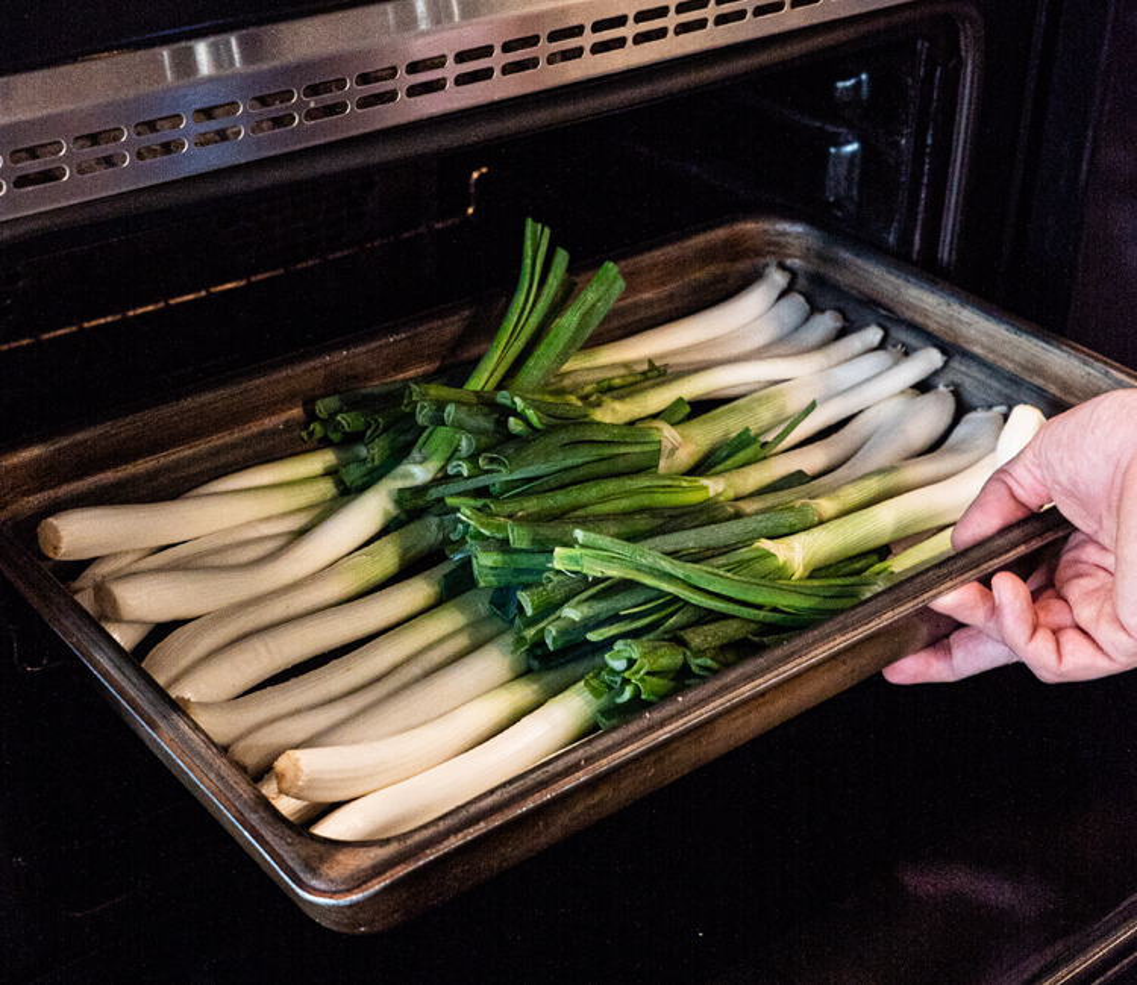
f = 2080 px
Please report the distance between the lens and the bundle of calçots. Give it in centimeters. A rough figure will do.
The distance from the camera to the bundle of calçots is 91cm.
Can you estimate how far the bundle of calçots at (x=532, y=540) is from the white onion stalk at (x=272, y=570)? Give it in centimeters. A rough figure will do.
The actual distance between the white onion stalk at (x=272, y=570) and the bundle of calçots at (x=532, y=540) is close to 13cm.
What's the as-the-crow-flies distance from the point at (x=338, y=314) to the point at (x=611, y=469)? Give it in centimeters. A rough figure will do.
As the crow flies, the point at (x=338, y=314) to the point at (x=611, y=469) is 20cm.
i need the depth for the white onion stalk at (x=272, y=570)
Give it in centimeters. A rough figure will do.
Relative to the camera, the white onion stalk at (x=272, y=570) sits at a depth of 96cm.
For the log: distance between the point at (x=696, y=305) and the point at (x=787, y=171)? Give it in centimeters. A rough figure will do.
As the crow flies, the point at (x=696, y=305) to the point at (x=787, y=171) is 10cm.
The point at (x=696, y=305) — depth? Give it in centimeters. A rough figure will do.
The camera sees the point at (x=696, y=305) at a depth of 118cm.
